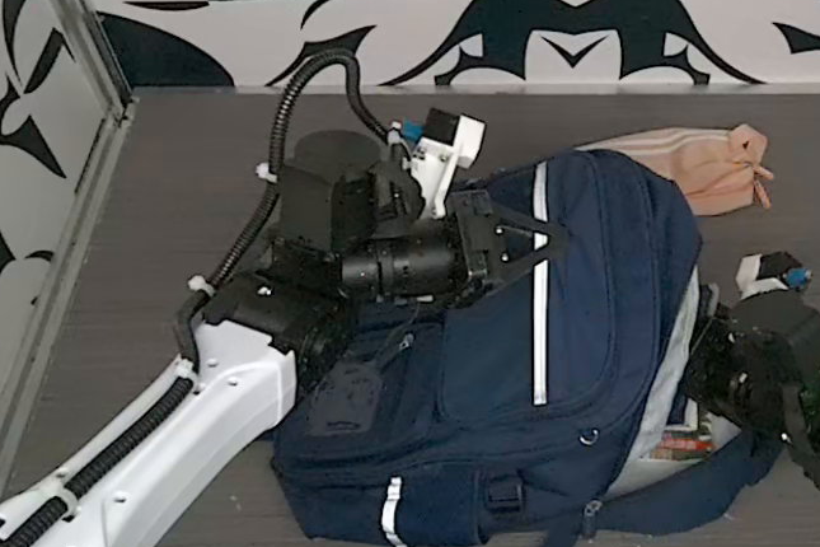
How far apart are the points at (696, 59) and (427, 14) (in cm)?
35.2
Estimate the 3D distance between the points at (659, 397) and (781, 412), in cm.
10.7
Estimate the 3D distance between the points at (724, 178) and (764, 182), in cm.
4.8
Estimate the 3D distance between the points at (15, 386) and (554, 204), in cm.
65.8
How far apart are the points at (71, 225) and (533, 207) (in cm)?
69.7
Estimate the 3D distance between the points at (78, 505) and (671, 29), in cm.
94.2
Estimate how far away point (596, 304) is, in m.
0.745
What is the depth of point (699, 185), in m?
1.129
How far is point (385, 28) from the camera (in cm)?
122.0
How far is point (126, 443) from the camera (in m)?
0.493
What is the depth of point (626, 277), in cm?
76.3
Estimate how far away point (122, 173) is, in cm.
119.6
